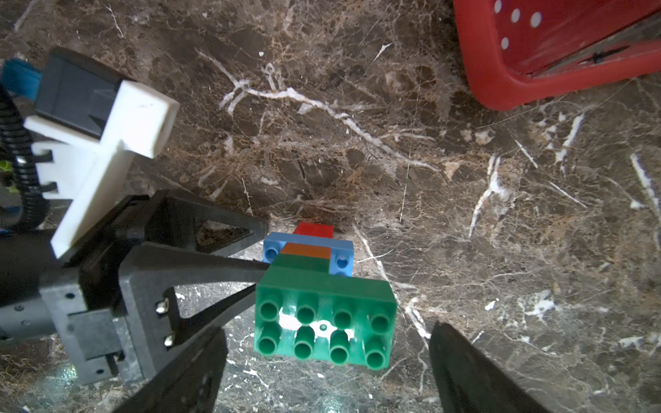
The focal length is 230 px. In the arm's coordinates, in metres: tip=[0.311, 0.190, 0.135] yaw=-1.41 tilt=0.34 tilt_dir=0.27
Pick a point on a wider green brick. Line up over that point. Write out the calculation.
Wider green brick: at (322, 316)
Going straight down, the gripper lands at: (331, 323)
Gap right in the picture ≈ -0.004 m
Gap up in the picture ≈ 0.003 m
Picture right, in the arm's axes = (cos(yaw), sin(yaw)) = (cos(-1.41), sin(-1.41)) = (0.160, -0.987)
Picture up, in the arm's axes = (-sin(yaw), cos(yaw)) = (0.987, 0.160)
Move = gap right * picture right + gap up * picture up = -0.004 * (0.160, -0.987) + 0.003 * (0.987, 0.160) = (0.002, 0.004) m
Target = tip + move = (0.311, 0.190) + (0.002, 0.004) = (0.313, 0.194) m
Length of the move = sqrt(0.002^2 + 0.004^2) = 0.004 m
Lined up already (within 0.02 m)? 0.004 < 0.02, so yes
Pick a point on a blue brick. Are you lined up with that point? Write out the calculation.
Blue brick: at (341, 247)
Going straight down, the gripper lands at: (331, 323)
Gap right in the picture ≈ 0.004 m
Gap up in the picture ≈ 0.013 m
Picture right, in the arm's axes = (cos(yaw), sin(yaw)) = (cos(-1.41), sin(-1.41)) = (0.160, -0.987)
Picture up, in the arm's axes = (-sin(yaw), cos(yaw)) = (0.987, 0.160)
Move = gap right * picture right + gap up * picture up = 0.004 * (0.160, -0.987) + 0.013 * (0.987, 0.160) = (0.013, -0.002) m
Target = tip + move = (0.311, 0.190) + (0.013, -0.002) = (0.324, 0.188) m
Length of the move = sqrt(0.013^2 + (-0.002)^2) = 0.013 m
Lined up (within 0.02 m)? 0.013 < 0.02, so yes
